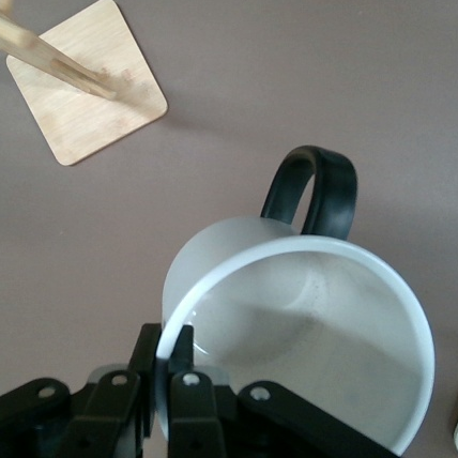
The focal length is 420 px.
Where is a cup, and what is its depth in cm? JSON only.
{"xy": [306, 313], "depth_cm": 19.3}
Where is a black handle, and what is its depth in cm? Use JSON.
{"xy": [334, 193], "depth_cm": 12.8}
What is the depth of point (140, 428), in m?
0.120
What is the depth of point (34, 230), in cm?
55.9
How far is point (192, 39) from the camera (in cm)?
51.8
